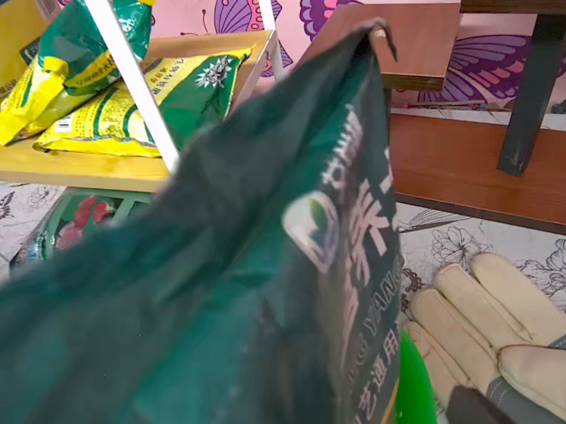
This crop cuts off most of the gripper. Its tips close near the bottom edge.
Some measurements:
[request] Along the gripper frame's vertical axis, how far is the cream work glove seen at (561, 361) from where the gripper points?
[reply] Move the gripper 157 mm down.
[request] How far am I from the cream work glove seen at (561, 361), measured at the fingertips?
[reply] I'd put it at 316 mm.
